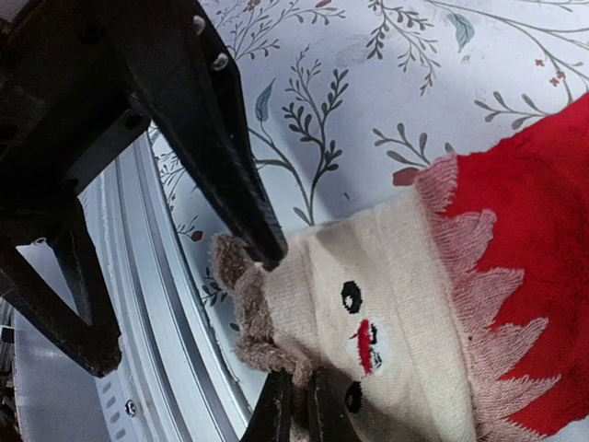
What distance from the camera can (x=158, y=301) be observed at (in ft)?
0.51

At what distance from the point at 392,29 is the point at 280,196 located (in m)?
0.10

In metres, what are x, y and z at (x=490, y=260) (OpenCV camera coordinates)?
(0.044, 0.009, 0.061)

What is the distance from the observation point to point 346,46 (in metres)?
0.14

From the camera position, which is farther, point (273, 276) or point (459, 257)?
point (273, 276)

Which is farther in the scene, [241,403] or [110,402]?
[110,402]

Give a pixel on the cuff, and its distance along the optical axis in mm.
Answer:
(386, 312), 77 mm

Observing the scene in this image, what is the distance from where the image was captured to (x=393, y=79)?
0.386ft

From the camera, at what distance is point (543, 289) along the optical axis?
0.06 meters

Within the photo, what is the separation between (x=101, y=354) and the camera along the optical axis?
0.256 ft

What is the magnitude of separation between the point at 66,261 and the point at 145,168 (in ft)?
0.41

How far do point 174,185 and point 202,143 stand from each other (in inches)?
5.13

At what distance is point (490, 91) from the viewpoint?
9.3 centimetres

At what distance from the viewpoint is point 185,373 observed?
0.13 meters

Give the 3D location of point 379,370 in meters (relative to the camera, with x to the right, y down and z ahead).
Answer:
(0.023, 0.041, 0.076)

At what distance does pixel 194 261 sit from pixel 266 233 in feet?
0.30

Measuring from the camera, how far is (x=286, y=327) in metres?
0.09
